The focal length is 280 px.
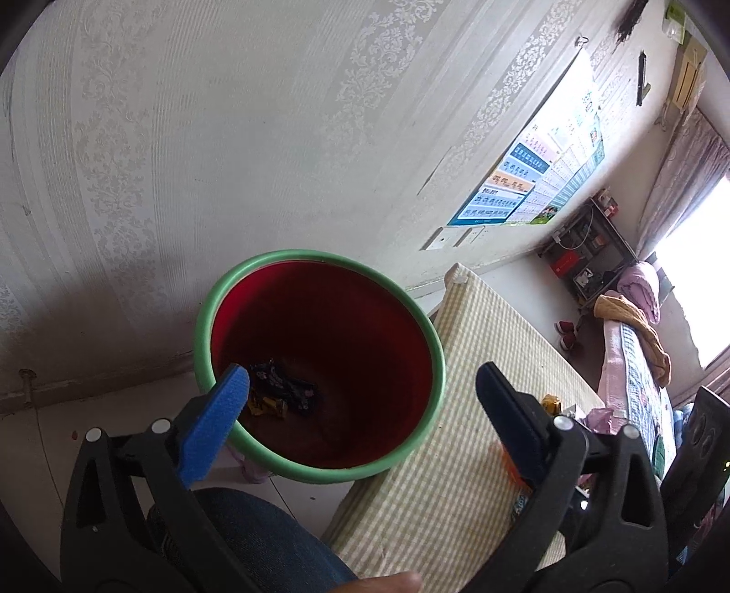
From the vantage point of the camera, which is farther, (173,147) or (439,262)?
(439,262)

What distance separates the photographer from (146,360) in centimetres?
44.8

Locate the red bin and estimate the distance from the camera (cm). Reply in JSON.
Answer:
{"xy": [347, 329], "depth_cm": 39.6}

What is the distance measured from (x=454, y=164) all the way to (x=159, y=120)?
47.4 centimetres

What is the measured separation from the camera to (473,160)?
495mm

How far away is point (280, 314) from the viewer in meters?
0.376

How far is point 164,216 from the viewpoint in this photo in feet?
0.848

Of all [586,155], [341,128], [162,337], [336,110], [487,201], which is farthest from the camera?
[586,155]

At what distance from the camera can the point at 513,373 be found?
0.385 m

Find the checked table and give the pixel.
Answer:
(477, 360)

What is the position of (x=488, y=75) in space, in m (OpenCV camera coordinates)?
(0.189, -0.319, 0.304)

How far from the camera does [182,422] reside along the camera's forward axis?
0.065 m

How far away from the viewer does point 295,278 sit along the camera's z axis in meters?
0.333

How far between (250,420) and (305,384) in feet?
0.355

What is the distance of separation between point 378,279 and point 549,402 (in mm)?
330

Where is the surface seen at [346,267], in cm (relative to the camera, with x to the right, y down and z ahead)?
(-2.1, -2.2, 33.4)

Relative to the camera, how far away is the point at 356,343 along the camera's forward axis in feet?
1.304

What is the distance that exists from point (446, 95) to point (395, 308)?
305mm

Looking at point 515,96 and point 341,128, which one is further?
point 515,96
